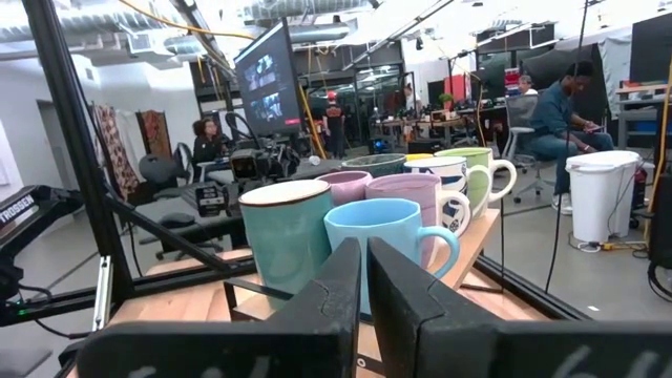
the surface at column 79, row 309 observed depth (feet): 2.4
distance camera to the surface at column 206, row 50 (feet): 14.4
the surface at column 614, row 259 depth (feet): 7.5
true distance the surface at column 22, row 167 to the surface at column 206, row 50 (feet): 8.2
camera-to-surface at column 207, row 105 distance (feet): 16.8
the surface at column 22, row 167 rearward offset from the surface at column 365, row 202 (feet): 11.5
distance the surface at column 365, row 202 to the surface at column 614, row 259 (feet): 8.9
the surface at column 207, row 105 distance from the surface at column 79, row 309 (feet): 16.0
